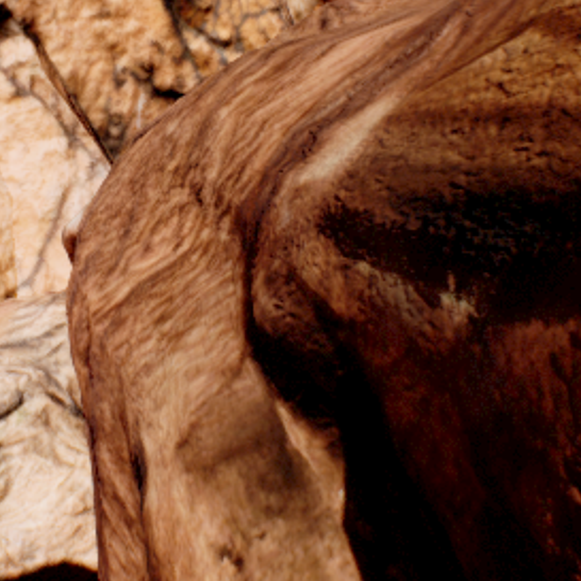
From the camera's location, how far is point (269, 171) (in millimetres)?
5717

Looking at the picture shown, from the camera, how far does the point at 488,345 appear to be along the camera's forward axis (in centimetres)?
270

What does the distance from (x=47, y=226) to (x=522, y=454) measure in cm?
2282

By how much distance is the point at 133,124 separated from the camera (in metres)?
28.7

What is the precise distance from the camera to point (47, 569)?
1739cm

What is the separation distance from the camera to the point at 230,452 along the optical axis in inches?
207

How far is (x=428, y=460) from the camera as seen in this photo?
11.3ft

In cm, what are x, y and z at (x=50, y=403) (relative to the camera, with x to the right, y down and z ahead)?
(-633, 289, 1777)

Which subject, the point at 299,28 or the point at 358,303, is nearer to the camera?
the point at 358,303

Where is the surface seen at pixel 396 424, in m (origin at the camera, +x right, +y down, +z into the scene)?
(0.49, 0.62, 3.72)

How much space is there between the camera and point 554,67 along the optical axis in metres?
3.19

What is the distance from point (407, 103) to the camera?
14.7 ft

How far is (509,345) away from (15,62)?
25.2m

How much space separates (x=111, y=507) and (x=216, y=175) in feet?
11.7

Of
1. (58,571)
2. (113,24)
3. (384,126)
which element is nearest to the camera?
(384,126)

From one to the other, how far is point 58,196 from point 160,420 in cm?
1921

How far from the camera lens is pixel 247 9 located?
99.2 ft

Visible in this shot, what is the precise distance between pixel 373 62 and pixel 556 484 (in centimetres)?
452

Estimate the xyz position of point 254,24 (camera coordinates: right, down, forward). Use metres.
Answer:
(-1.66, -12.55, 30.69)

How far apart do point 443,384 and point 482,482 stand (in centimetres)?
47

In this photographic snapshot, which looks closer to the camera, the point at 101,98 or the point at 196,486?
the point at 196,486

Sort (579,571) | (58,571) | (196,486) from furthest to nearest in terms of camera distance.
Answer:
(58,571) → (196,486) → (579,571)
